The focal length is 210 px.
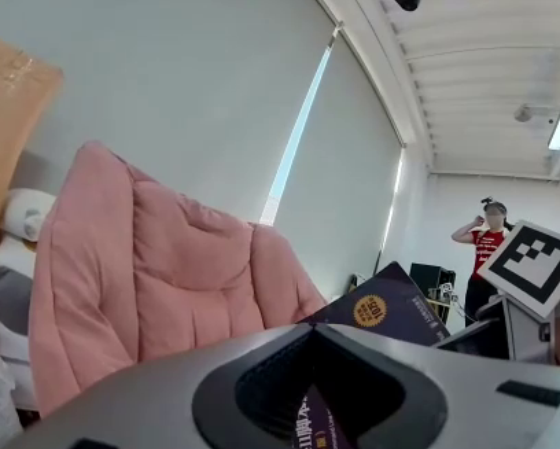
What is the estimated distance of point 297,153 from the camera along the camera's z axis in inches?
44.11

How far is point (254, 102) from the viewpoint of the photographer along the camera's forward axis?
897 millimetres

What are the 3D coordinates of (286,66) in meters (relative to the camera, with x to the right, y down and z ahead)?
(0.011, -0.867, 0.980)

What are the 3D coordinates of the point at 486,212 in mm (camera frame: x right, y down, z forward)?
(1632, -104, 1172)

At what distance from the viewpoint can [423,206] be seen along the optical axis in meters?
2.672

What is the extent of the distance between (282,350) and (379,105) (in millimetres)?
2357

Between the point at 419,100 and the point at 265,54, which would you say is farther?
the point at 419,100

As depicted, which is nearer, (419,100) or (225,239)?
(225,239)

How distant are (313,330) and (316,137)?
4.185 ft

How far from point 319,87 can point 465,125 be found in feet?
7.372

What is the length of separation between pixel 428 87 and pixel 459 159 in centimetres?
154.0

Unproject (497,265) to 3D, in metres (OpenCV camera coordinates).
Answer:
(0.160, 0.031, 0.103)

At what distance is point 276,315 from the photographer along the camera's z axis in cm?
54.8

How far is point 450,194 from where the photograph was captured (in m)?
2.565

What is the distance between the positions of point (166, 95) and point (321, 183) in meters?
0.962

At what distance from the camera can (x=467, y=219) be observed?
2302mm

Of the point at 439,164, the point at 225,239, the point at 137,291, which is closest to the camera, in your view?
the point at 137,291

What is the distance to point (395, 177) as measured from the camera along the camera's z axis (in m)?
2.285

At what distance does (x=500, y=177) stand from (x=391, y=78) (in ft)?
7.927

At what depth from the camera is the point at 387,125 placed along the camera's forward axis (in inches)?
77.83

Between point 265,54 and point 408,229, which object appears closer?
point 265,54

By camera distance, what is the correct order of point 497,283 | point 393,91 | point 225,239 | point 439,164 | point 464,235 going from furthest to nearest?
point 439,164 > point 393,91 > point 464,235 > point 225,239 > point 497,283

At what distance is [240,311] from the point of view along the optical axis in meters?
0.502
